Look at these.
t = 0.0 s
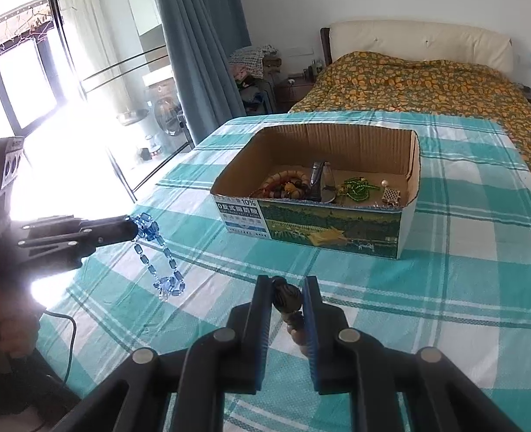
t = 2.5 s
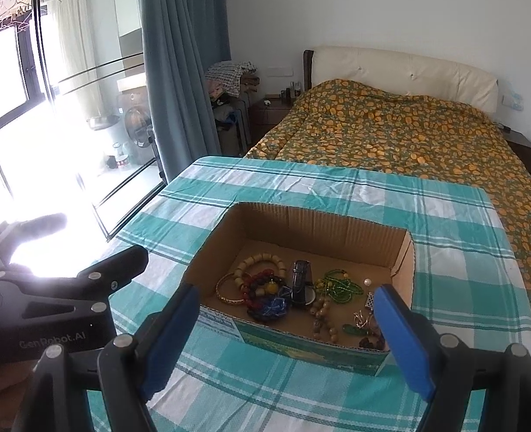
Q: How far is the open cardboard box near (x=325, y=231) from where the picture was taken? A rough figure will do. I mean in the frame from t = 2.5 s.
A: 43 cm
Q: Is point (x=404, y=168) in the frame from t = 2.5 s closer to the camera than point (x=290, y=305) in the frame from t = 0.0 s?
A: no
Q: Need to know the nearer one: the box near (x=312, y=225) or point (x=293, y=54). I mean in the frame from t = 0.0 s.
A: the box near (x=312, y=225)
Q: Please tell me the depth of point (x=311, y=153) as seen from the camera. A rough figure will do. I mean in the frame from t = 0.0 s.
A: 50 cm
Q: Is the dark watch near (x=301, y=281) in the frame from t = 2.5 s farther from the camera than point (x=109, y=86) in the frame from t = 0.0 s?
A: no
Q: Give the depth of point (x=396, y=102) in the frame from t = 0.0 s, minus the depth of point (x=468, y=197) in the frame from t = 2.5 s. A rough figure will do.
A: 88 cm
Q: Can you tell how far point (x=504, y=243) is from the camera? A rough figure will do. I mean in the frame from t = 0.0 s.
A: 26 cm
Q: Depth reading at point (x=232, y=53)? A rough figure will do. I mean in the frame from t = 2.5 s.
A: 234 cm
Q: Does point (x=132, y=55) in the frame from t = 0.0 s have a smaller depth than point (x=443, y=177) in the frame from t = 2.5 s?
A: no
